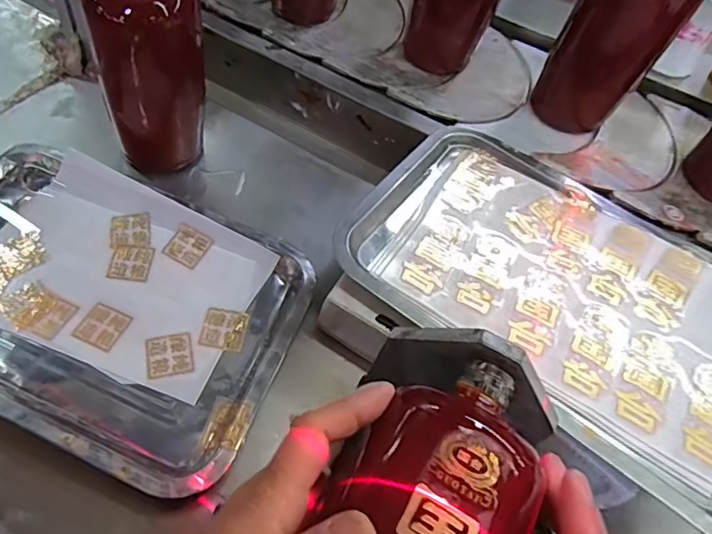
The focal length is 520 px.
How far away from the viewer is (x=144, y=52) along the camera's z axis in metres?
0.374

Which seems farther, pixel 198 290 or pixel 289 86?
pixel 289 86

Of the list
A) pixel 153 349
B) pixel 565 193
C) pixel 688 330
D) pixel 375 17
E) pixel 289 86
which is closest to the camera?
pixel 153 349

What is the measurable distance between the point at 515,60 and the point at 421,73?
113 mm

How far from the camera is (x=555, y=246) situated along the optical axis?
42.9cm

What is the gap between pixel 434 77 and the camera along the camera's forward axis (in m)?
0.561

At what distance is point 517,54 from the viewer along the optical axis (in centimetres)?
59.6

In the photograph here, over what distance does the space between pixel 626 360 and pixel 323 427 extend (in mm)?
245

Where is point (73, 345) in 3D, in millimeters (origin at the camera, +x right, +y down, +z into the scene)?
(-202, 55, 352)

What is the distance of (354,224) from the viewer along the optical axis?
0.388 m

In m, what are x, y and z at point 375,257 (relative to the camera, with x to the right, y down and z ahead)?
(0.012, -0.008, 0.383)

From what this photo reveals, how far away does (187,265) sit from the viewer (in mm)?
408

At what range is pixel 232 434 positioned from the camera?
325 millimetres

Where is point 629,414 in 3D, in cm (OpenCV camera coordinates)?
(17.0, 9.2, 36.0)

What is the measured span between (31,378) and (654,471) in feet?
1.303

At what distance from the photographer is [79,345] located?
0.354 meters

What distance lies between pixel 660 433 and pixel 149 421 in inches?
12.73

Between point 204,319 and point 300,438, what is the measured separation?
18.0 centimetres

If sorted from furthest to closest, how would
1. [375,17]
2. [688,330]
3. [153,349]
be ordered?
1. [375,17]
2. [688,330]
3. [153,349]

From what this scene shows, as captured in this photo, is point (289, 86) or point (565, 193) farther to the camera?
point (289, 86)

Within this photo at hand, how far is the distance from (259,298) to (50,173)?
22.0 cm

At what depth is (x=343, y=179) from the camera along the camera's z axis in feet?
1.598

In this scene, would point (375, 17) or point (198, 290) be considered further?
point (375, 17)
